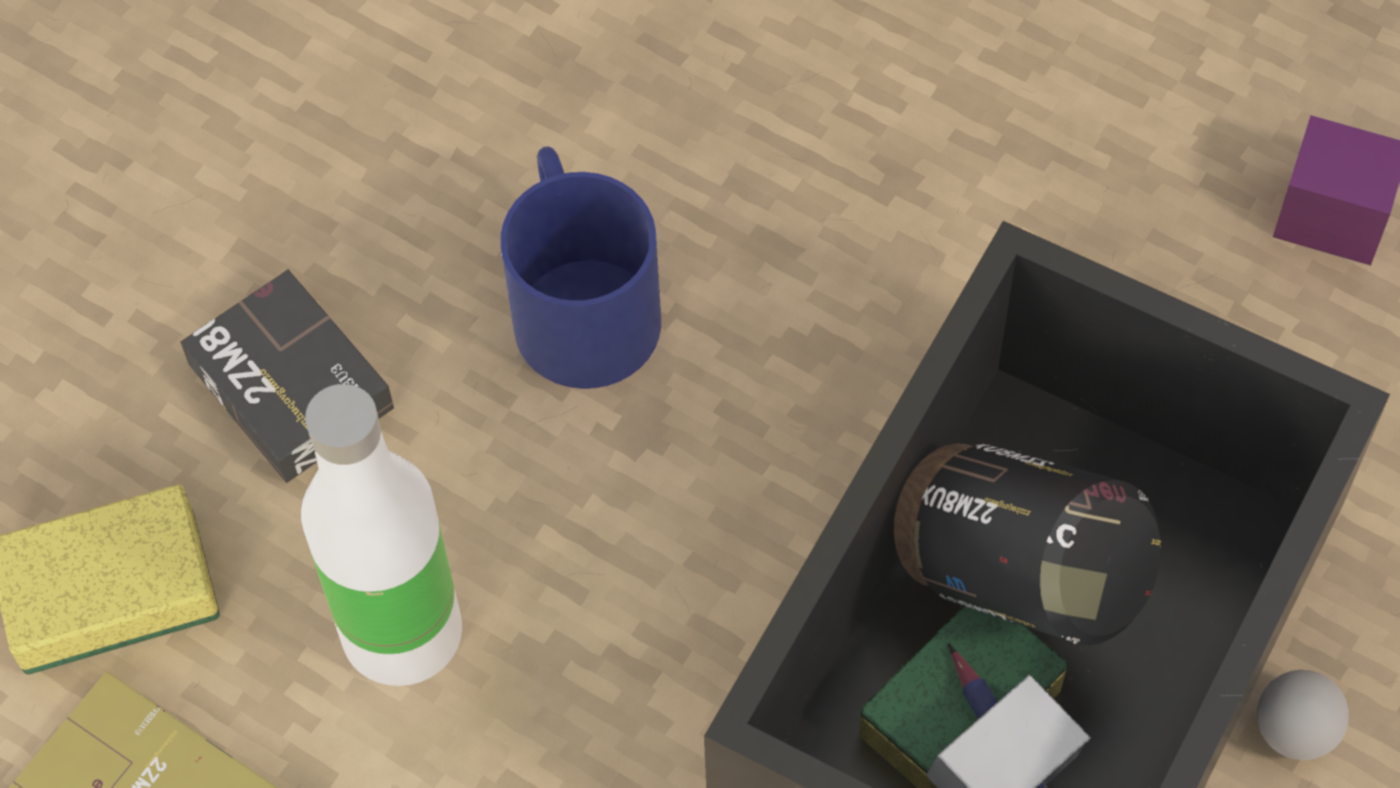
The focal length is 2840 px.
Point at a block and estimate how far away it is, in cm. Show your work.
Pixel: (1340, 190)
Endpoints: (1324, 251), (1359, 129)
Apparent size = √((1359 − 1324)² + (251 − 129)²) = 127 px
Real size ≈ 6.7 cm
Depth = focal length × real size / apparent size = 2840 × 6.7 / 127 = 149.8 cm
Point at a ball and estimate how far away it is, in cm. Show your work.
Pixel: (1302, 714)
Endpoints: (1257, 715), (1348, 715)
Apparent size = 1348 − 1257 = 91 px
Real size ≈ 4.2 cm
Depth = focal length × real size / apparent size = 2840 × 4.2 / 91 = 131.1 cm
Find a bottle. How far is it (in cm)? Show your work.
Pixel: (377, 545)
Endpoints: (311, 550), (437, 518)
Apparent size = √((437 − 311)² + (550 − 518)²) = 130 px
Real size ≈ 5.8 cm
Depth = focal length × real size / apparent size = 2840 × 5.8 / 130 = 126.7 cm
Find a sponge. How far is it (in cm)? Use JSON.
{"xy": [935, 688], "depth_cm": 134.4}
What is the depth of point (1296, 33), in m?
1.56
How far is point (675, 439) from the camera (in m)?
1.45
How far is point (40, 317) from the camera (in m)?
1.49
